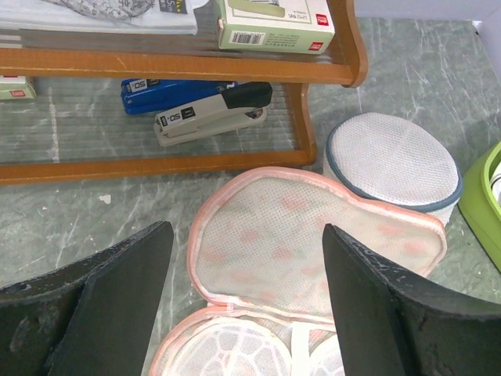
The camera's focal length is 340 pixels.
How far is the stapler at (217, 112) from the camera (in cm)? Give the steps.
Physical size ≈ 14.8 cm
Edge pixels: (154, 128), (271, 99)
Size in the image = √((271 - 154)² + (128 - 99)²) = 121 px
Depth = focal length · physical size / size in the image = 340 · 14.8 / 121 = 41.6 cm
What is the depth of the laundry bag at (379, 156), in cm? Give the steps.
Physical size ≈ 16.2 cm
Edge pixels: (327, 139), (463, 184)
Size in the image = √((463 - 327)² + (184 - 139)²) = 143 px
Depth = focal length · physical size / size in the image = 340 · 16.2 / 143 = 38.5 cm
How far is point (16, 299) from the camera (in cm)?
5.9
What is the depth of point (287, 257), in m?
0.378
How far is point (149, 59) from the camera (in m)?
0.287
